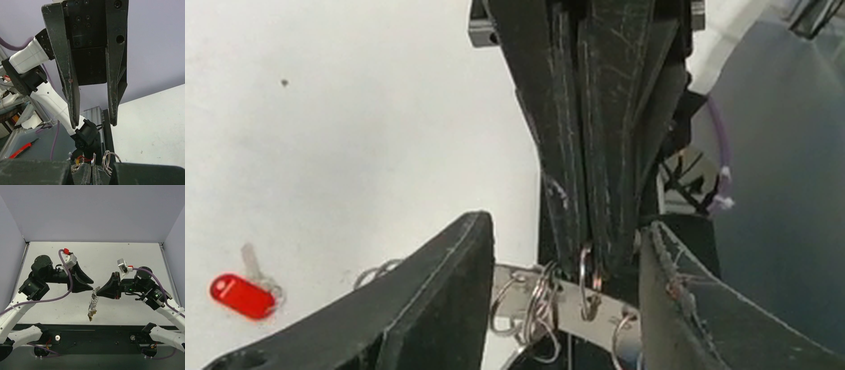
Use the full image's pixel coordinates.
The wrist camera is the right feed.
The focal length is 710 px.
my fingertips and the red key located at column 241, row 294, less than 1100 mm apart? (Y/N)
Y
